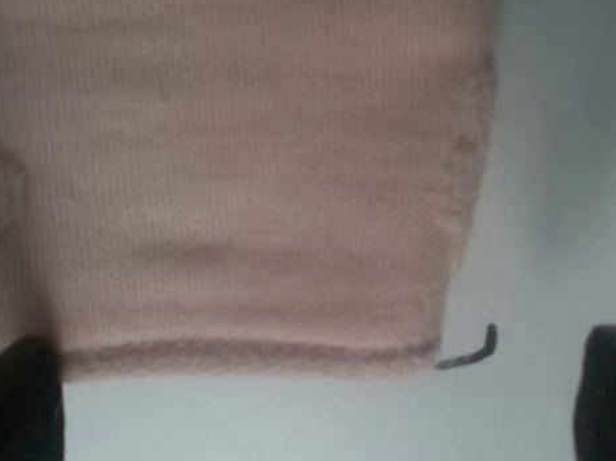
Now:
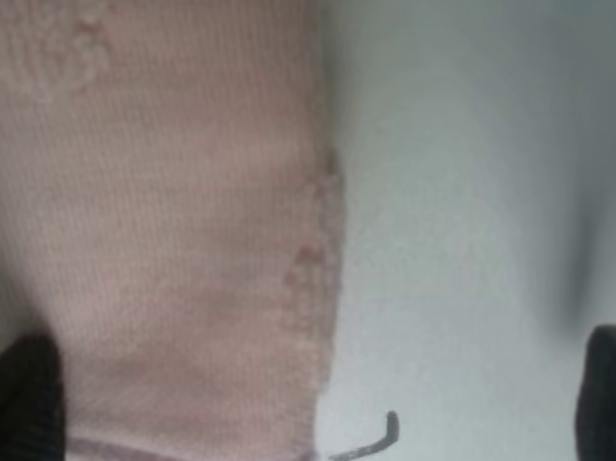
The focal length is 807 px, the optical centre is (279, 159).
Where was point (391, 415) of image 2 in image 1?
[492, 327]
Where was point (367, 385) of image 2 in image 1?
[476, 294]
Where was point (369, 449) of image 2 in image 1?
[467, 359]
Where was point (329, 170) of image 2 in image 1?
[488, 67]
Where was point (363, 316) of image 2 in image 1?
[486, 223]
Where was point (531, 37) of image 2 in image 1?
out of view
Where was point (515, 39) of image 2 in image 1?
out of view
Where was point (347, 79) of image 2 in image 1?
out of view
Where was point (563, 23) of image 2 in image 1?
out of view
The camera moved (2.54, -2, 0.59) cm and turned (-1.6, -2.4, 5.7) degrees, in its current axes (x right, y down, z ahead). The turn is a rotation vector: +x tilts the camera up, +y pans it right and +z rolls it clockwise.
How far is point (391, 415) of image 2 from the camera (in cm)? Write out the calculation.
Same point in image 1: (492, 327)
Lens distortion: small
Corrected for the turn = (492, 327) rotated by (1.6, 2.4, -5.7) degrees = (542, 282)
Shift in x = 542 − 391 = 151 px
Pixels from centre = 542 − 279 = 263 px
Depth = (focal length × move right − pixels from centre × move ahead) ÷ shift = (807 × 2.54 − 263 × 0.59) ÷ 151 = (2049.78 − 155.17) ÷ 151 = 1894.61 ÷ 151 = 12.5 cm
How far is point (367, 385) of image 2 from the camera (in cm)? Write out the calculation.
Same point in image 1: (476, 294)
Lens distortion: small
Corrected for the turn = (476, 294) rotated by (1.6, 2.4, -5.7) degrees = (523, 250)
Shift in x = 523 − 367 = 156 px
Pixels from centre = 523 − 279 = 244 px
Depth = (focal length × move right − pixels from centre × move ahead) ÷ shift = (807 × 2.54 − 244 × 0.59) ÷ 156 = (2049.78 − 143.96) ÷ 156 = 1905.82 ÷ 156 = 12.2 cm
